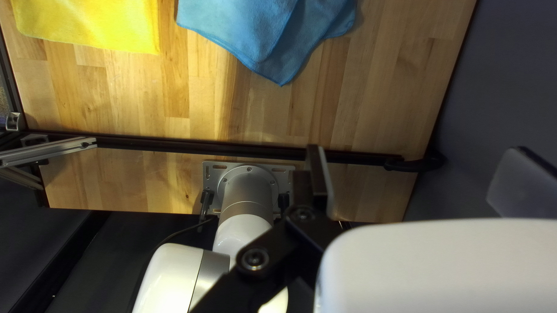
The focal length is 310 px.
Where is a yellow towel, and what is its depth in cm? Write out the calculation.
Pixel: (107, 24)
Edge pixels: (17, 27), (157, 27)
Apparent size = 157 - 17 = 140 px
Actual size ≈ 21.1 cm
Distance = focal length * actual size / apparent size = 310 * 21.1 / 140 = 46.7 cm
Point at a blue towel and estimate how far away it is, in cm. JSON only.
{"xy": [269, 30], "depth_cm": 49.2}
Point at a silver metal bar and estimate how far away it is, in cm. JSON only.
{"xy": [26, 154], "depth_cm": 48.2}
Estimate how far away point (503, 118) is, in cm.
44.9
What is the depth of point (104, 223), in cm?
102.3
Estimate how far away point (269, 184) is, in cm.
62.9
